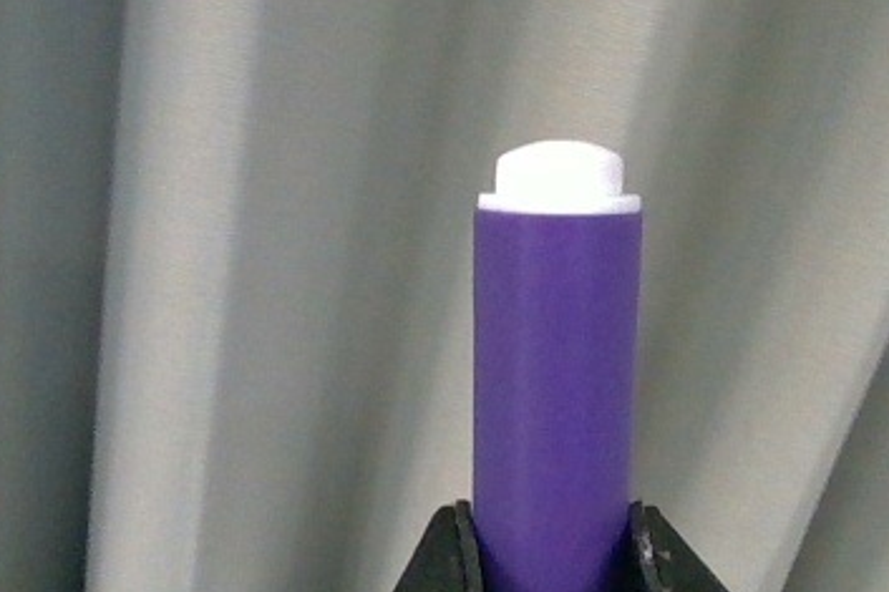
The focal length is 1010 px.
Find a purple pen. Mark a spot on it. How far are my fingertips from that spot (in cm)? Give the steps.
Where the fingertips would meet: pixel (536, 546), depth ≈ 10.2 cm
Purple pen: pixel (557, 220), depth ≈ 8.5 cm
Ahead = object depth - fingertip depth = 8.5 - 10.2 = -1.7 cm
Right of the fingertips ≈ 0.0 cm
Down from the fingertips ≈ -3.1 cm
Total distance = √(ahead² + right² + down²) = √((-1.7)² + 0.0² + (-3.1)²) = 3.5 cm
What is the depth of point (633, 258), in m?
0.089
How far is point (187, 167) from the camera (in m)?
0.347
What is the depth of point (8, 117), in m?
0.357
